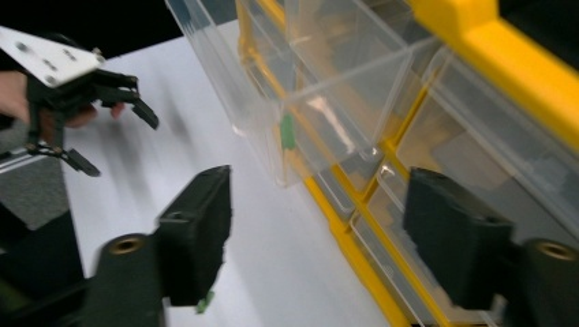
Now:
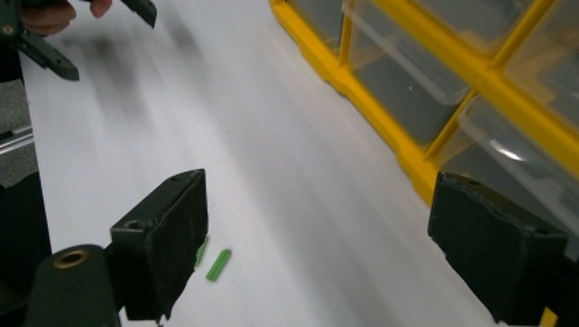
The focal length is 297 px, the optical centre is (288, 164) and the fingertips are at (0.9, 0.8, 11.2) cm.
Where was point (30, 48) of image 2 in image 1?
[70, 159]
